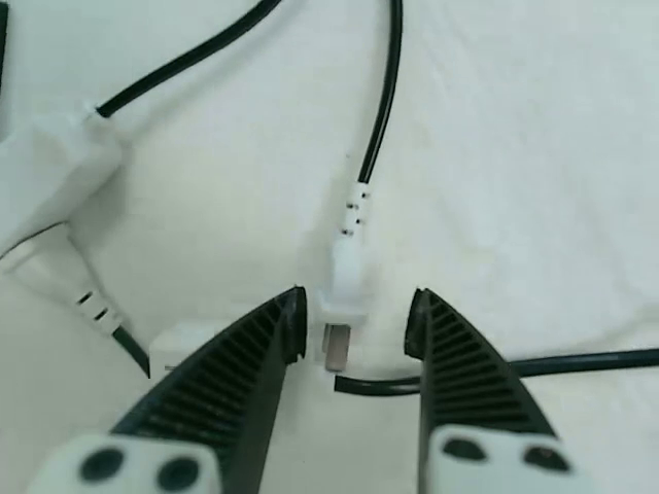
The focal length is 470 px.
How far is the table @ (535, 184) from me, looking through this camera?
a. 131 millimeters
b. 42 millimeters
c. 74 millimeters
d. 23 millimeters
a.

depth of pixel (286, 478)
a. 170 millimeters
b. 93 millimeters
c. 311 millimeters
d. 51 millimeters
a.

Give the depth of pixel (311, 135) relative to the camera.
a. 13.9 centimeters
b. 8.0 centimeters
a.

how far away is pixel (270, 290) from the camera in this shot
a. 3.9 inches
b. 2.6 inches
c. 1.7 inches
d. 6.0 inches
d.

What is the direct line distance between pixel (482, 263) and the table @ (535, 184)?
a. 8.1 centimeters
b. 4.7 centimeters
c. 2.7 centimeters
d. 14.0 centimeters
c.

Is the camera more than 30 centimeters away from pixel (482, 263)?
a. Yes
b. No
b.

